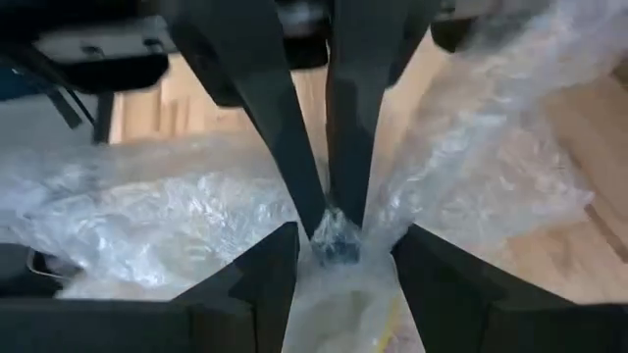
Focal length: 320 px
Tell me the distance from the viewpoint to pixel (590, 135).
Around 9.7 in.
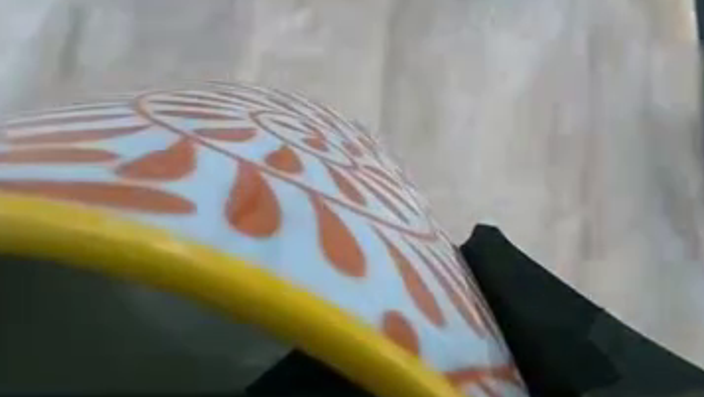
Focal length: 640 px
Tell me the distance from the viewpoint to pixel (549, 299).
Around 3.0 in.
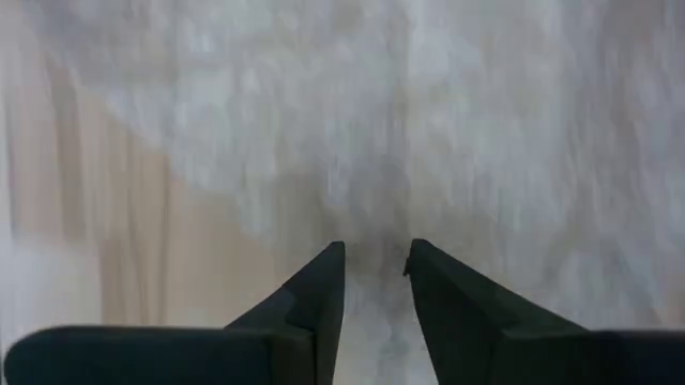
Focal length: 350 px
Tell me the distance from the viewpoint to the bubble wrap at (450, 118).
Around 4.4 in.
